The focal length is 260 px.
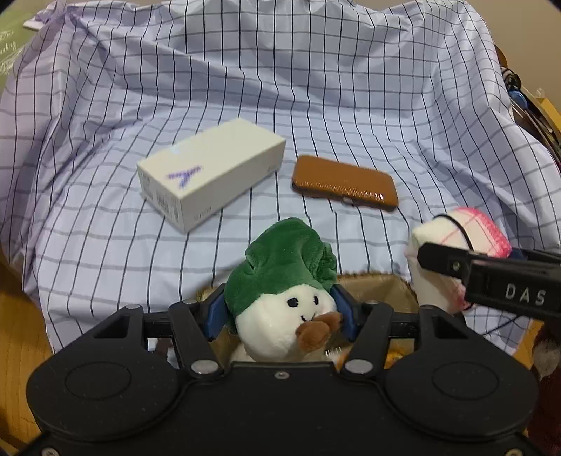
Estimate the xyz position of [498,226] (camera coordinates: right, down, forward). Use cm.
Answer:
(35.2, -0.6, 32.0)

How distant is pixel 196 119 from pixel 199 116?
0.050ft

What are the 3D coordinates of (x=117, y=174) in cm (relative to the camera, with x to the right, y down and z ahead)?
(-24.3, -8.2, 32.3)

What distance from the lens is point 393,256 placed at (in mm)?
305

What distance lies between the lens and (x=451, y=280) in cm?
14.8

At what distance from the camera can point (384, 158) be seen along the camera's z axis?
46.0cm

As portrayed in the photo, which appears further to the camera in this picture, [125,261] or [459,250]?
[125,261]

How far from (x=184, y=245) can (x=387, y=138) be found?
0.466m

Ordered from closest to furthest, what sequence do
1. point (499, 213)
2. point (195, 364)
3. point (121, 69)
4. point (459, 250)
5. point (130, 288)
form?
1. point (195, 364)
2. point (459, 250)
3. point (130, 288)
4. point (499, 213)
5. point (121, 69)

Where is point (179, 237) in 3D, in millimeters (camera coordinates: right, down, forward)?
(-118, 9, 281)

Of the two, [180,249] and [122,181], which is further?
[122,181]

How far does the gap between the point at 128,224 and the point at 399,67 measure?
591mm

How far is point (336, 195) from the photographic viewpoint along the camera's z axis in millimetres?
349

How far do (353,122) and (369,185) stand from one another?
23.9cm

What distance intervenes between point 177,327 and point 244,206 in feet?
0.856

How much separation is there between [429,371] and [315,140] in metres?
0.462

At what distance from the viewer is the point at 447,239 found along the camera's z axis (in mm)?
160

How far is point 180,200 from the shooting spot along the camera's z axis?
24.5 cm

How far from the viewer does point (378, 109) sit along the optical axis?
51.8 centimetres

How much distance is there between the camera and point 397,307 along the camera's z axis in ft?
0.906

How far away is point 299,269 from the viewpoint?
0.424 feet

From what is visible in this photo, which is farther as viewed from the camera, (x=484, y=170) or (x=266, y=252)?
(x=484, y=170)

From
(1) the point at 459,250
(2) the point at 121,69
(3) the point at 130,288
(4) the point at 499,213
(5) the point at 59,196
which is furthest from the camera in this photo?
(2) the point at 121,69
